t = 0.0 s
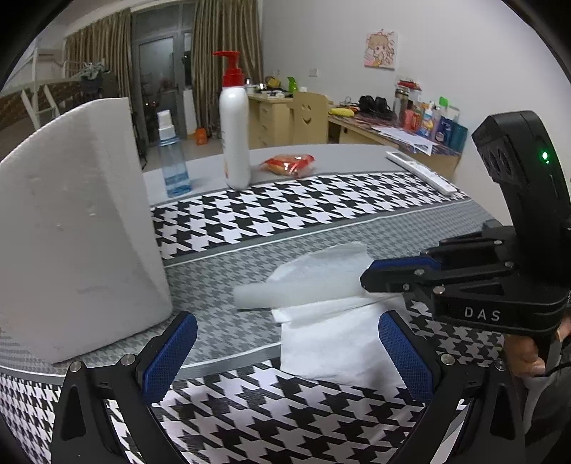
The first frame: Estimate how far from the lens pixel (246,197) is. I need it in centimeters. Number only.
28.8
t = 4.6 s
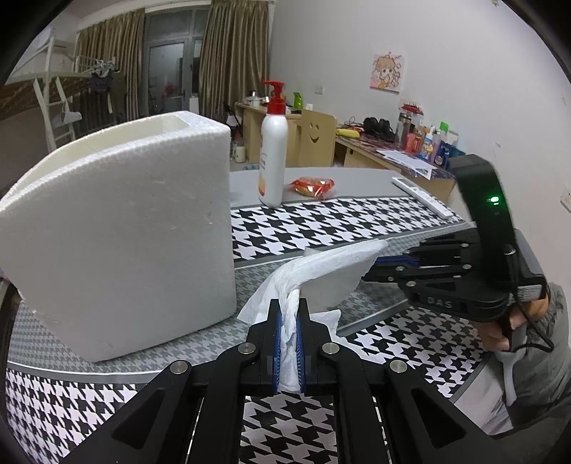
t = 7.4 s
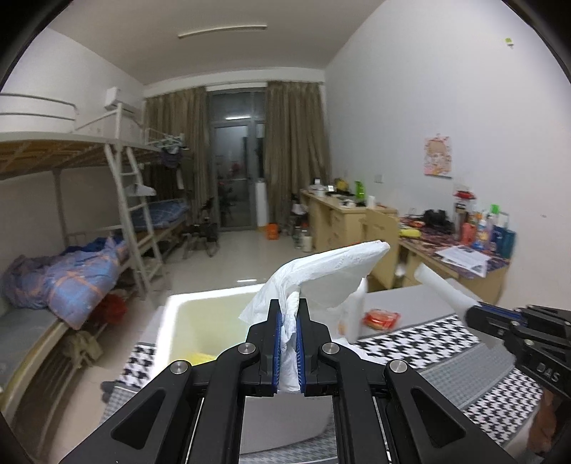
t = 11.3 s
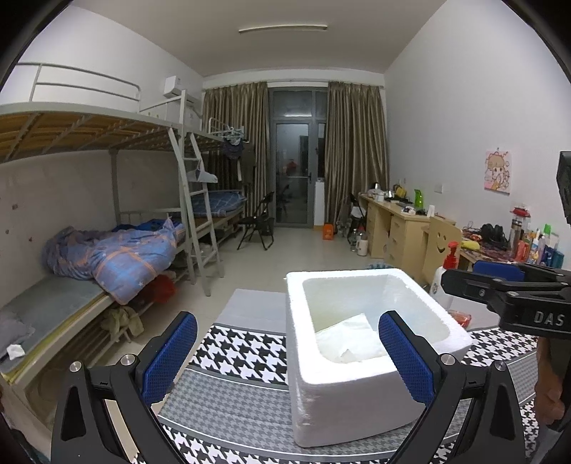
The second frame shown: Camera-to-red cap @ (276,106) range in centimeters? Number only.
26.6
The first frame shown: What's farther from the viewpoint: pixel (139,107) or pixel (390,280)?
pixel (139,107)
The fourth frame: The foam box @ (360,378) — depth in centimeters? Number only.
13.2
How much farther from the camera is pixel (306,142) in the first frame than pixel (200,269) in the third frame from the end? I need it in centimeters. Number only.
99.0
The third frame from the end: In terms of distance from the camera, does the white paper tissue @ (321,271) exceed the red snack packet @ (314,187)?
no
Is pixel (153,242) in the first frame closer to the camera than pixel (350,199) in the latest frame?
yes
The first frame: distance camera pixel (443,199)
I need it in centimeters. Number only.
33.1
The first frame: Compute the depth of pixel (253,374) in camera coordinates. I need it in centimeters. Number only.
13.0
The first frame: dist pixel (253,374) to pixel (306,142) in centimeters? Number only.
121.2
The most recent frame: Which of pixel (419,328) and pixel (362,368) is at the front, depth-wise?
pixel (362,368)
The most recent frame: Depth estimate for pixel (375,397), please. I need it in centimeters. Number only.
14.6
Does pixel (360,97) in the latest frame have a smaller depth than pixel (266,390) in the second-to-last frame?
no
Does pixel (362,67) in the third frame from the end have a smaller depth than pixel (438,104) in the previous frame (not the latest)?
no
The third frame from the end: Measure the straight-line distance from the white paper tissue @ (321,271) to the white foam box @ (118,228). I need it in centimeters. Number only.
11.2
